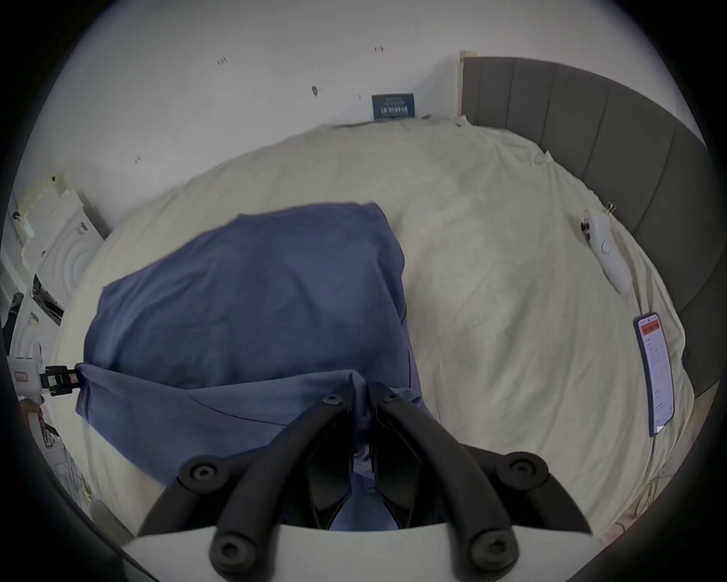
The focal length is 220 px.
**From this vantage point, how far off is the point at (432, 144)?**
The camera is 39.9 centimetres from the point at (432, 144).

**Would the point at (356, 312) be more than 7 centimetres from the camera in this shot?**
Yes.

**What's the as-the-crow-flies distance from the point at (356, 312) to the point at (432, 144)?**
~45.0 centimetres

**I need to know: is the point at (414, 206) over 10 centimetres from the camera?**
Yes.

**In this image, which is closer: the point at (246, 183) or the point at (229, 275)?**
The point at (229, 275) sits closer.

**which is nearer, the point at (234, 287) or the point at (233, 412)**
The point at (233, 412).

